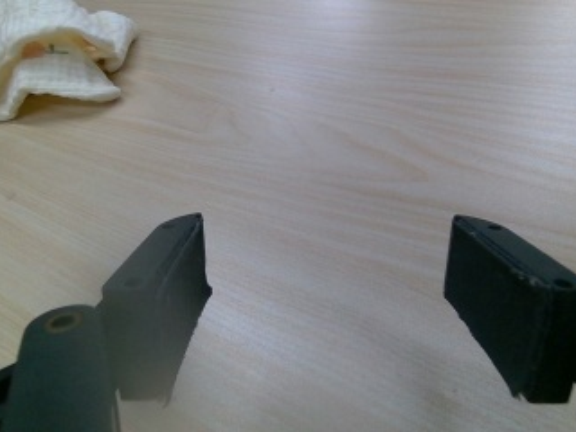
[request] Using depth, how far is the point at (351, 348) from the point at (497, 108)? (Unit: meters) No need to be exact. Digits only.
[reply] 0.15
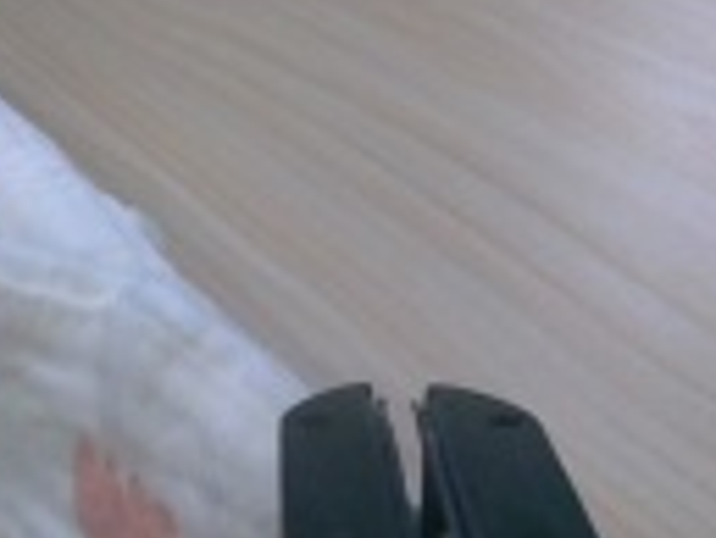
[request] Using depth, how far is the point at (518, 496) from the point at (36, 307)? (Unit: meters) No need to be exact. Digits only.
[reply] 0.10
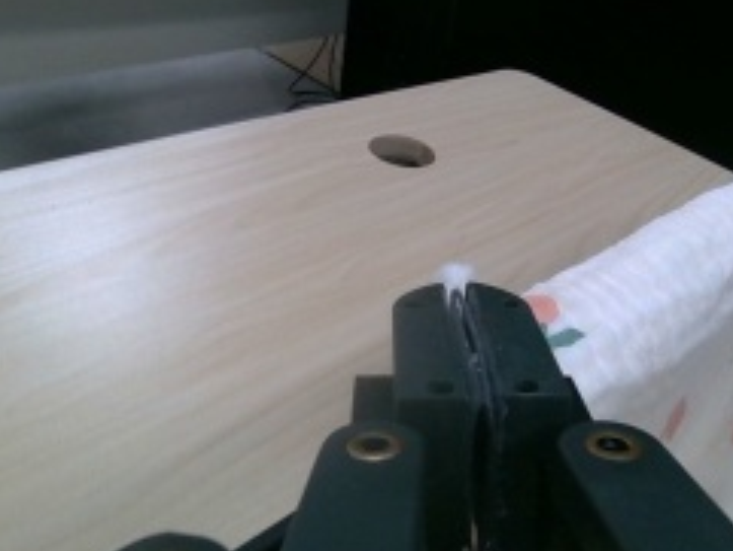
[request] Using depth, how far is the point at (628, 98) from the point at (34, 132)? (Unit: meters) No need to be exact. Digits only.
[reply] 1.37
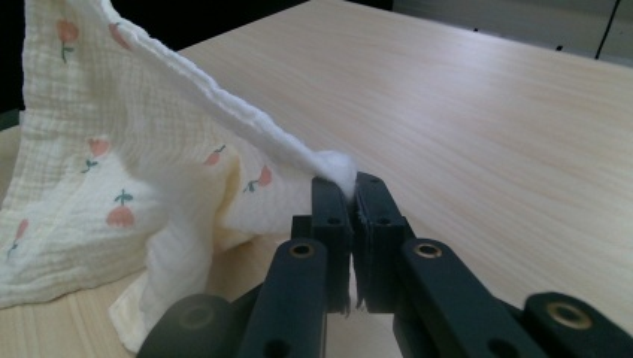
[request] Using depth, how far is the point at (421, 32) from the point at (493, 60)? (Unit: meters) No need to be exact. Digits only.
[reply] 0.12
